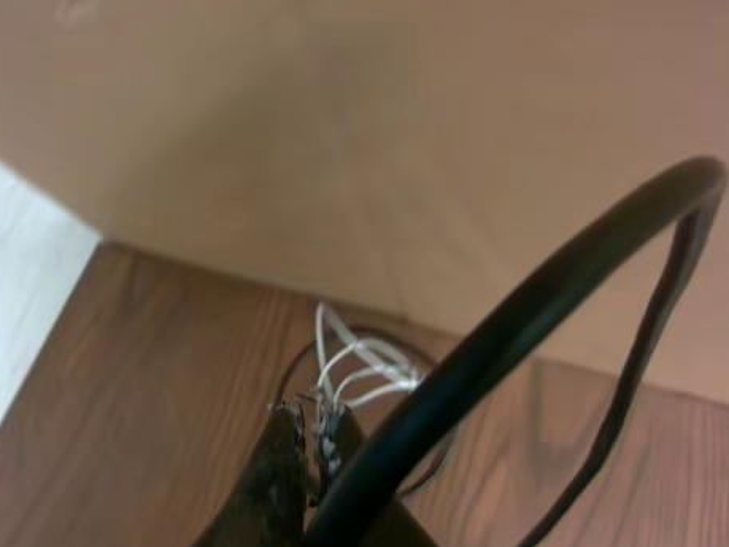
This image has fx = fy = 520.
the point at column 26, row 512 camera distance	505 mm
the point at column 728, row 506 depth estimate	414 mm
farther object (the point at column 54, row 374 | the point at column 75, row 43)	the point at column 54, row 374
closer to viewer the point at column 164, row 13 vs the point at column 466, row 495	the point at column 164, row 13
the point at column 75, row 43 to the point at column 728, row 506 straight line	534 mm
range the point at column 440, row 304 to the point at column 466, row 495	161 mm
the point at column 440, row 304 distance from viewpoint	441 mm
distance between the point at column 26, row 512 and the point at column 54, row 374	149 mm
